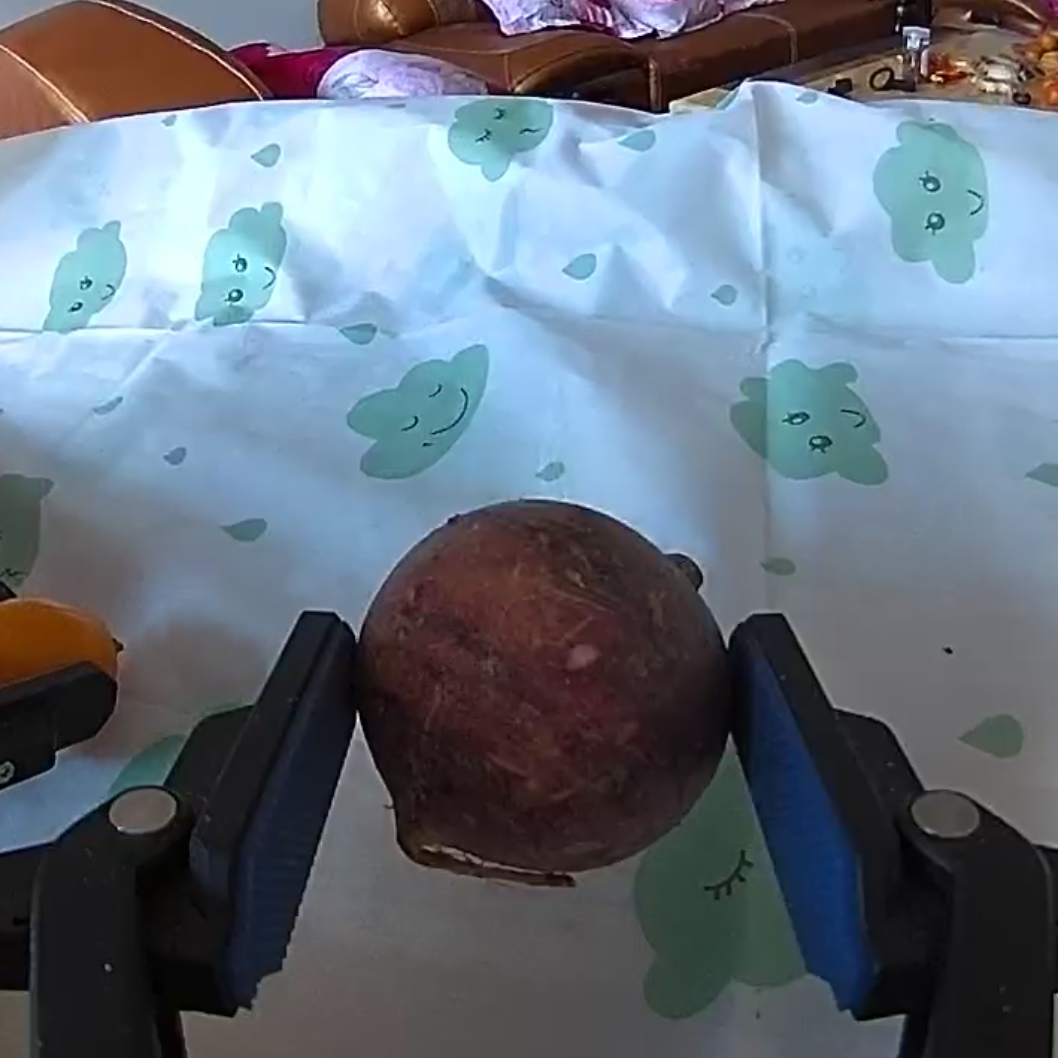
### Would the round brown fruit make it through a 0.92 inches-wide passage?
no

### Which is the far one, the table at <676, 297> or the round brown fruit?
the table

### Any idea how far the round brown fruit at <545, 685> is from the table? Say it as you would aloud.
ten inches

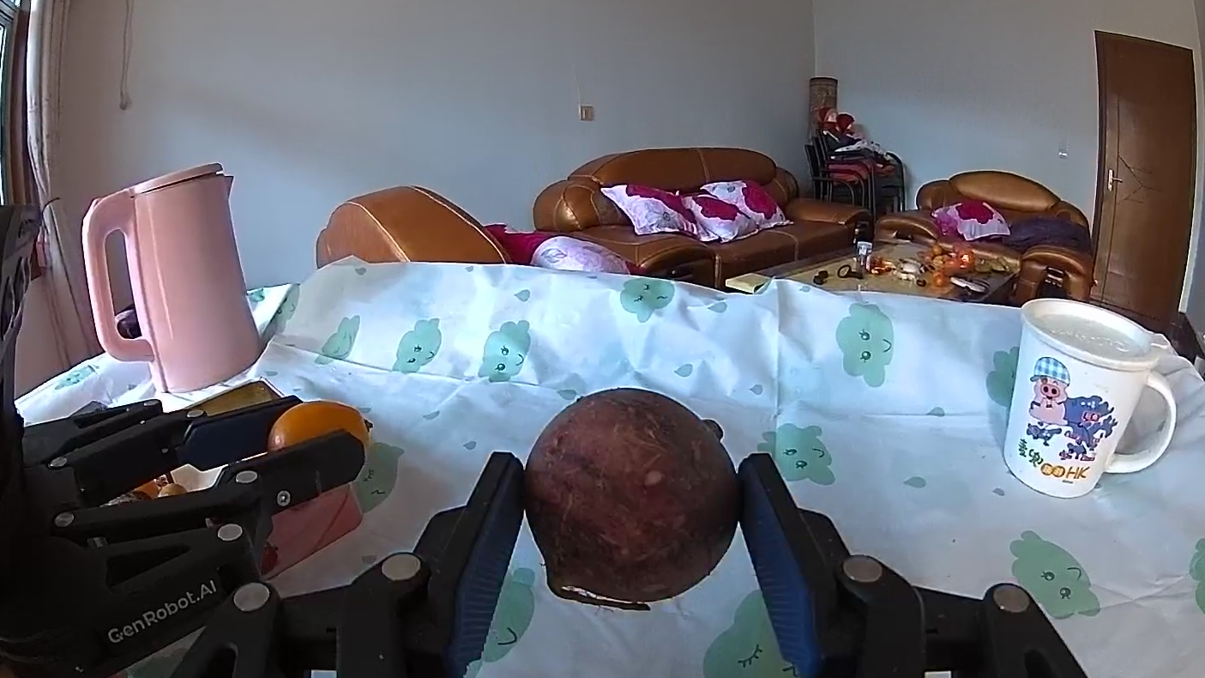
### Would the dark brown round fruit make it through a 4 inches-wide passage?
yes

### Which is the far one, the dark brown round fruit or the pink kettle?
the pink kettle

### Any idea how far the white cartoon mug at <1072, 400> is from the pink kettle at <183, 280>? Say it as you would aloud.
twenty-seven inches

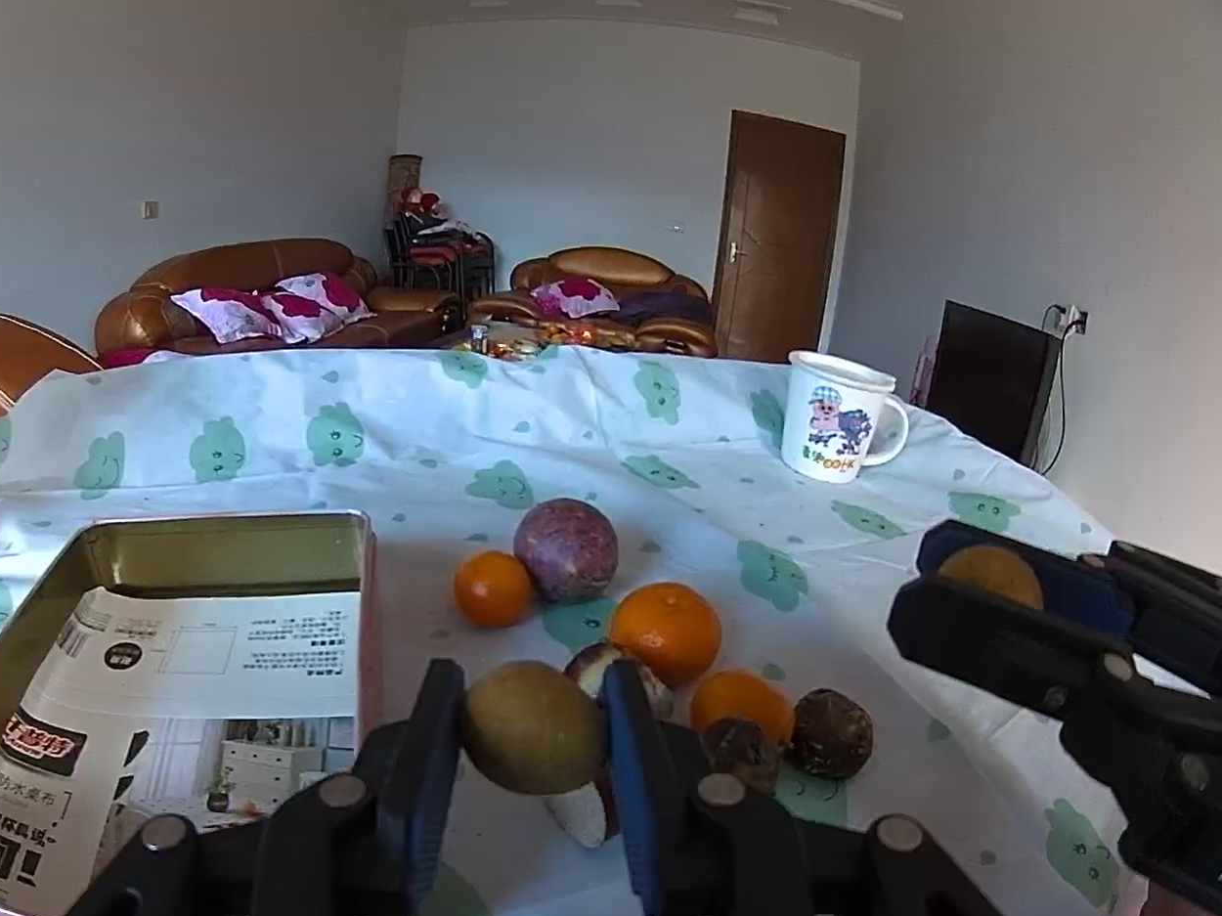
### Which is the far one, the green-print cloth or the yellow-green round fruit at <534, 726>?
the green-print cloth

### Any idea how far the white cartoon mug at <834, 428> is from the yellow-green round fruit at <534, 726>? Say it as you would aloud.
eighteen inches

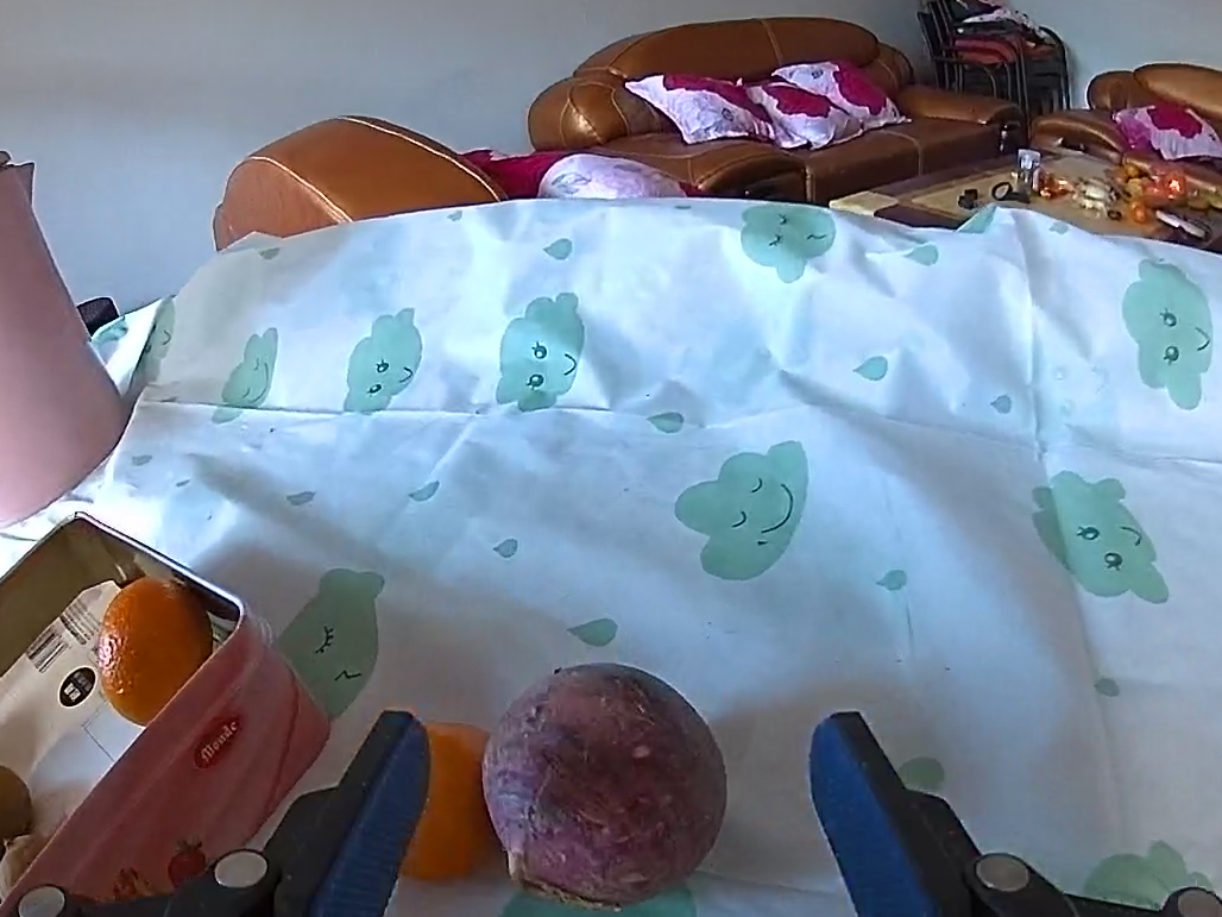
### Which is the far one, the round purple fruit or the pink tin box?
the pink tin box

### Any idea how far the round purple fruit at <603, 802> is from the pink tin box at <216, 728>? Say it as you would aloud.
four inches

